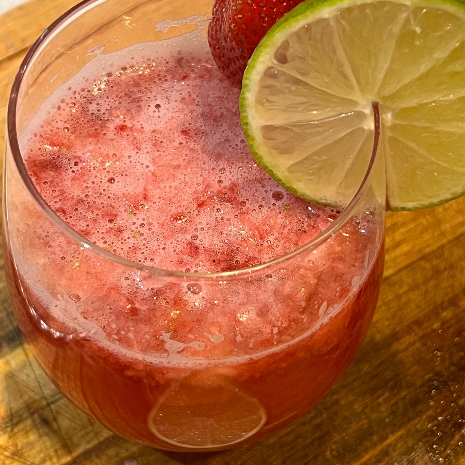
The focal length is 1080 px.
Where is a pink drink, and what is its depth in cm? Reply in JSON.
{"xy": [184, 221], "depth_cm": 26.0}
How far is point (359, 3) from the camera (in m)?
0.24
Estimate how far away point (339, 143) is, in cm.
25.4
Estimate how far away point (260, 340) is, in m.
0.23
